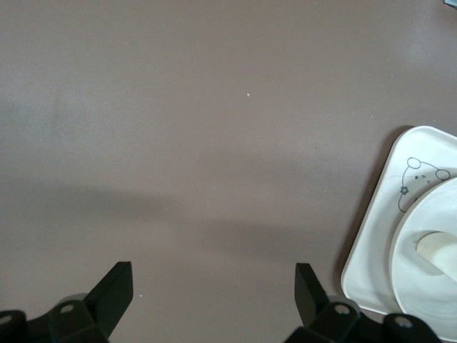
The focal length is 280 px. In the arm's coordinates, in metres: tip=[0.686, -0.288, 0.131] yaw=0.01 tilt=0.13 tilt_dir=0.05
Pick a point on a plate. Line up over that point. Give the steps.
Plate: at (424, 291)
Going straight down, the gripper lands at: (205, 222)
Error right in the image ≈ 0.265 m
Error up in the image ≈ -0.099 m
Image right, in the arm's axes = (cos(yaw), sin(yaw)) = (cos(0.01), sin(0.01)) = (1.000, 0.010)
Image up, in the arm's axes = (-sin(yaw), cos(yaw)) = (-0.010, 1.000)
Move = error right · image right + error up · image up = 0.265 · (1.000, 0.010) + (-0.099) · (-0.010, 1.000) = (0.266, -0.096) m
New position = tip + move = (0.686, -0.288) + (0.266, -0.096) = (0.952, -0.384) m
Length of the move = √(0.266² + (-0.096)²) = 0.283 m
Lined up before the move (within 0.02 m)? 0.283 ≥ 0.02, so no
